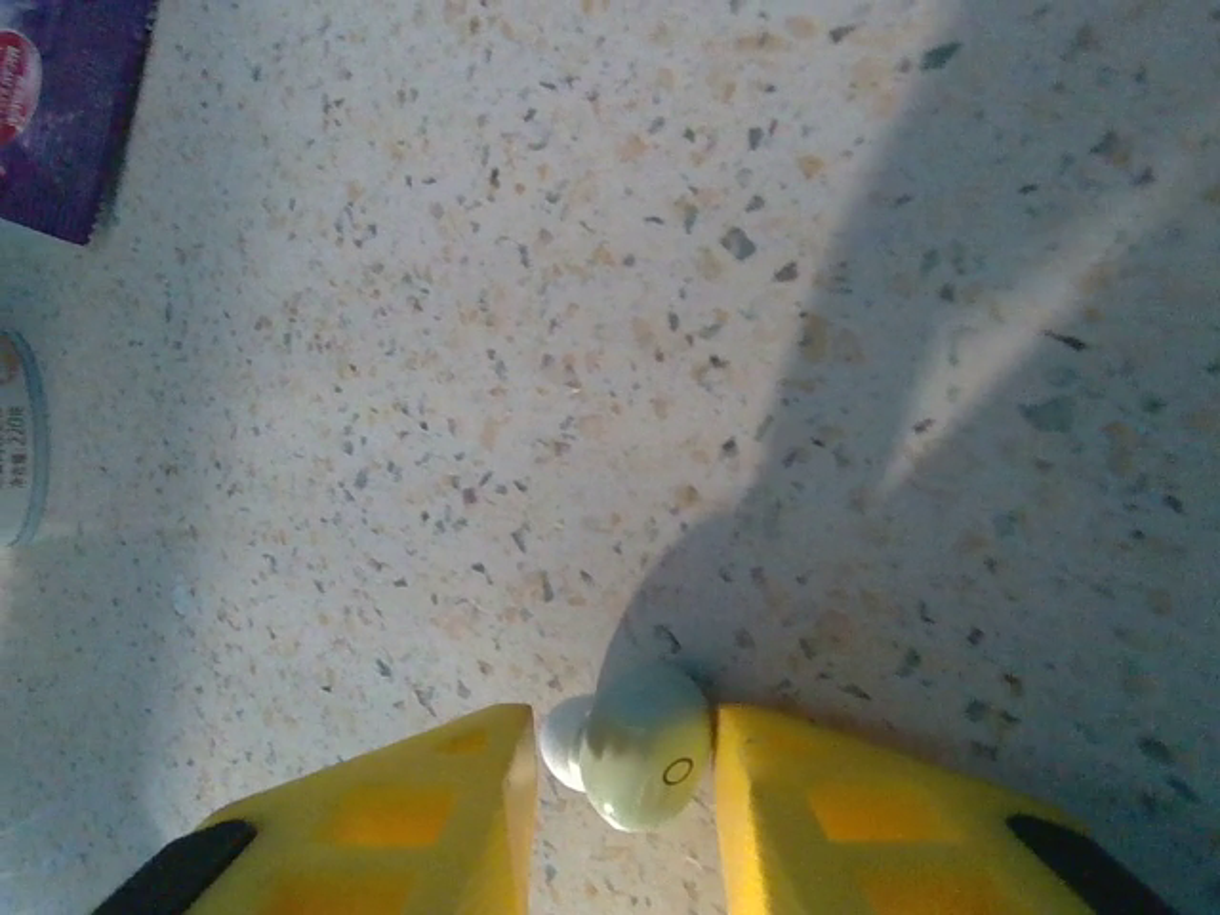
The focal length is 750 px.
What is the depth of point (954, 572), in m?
0.079
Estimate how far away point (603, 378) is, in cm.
10.5
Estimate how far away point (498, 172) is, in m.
0.115
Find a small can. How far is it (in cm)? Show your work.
Location: (23, 401)
Endpoints: (24, 344), (24, 542)
Span in pixels = 542 - 344 = 198 px
Actual span ~ 6.5 cm
Depth = focal length * actual span / span in pixels = 750 * 6.5 / 198 = 24.6 cm
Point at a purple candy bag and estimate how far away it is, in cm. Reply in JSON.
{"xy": [69, 52], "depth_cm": 17.6}
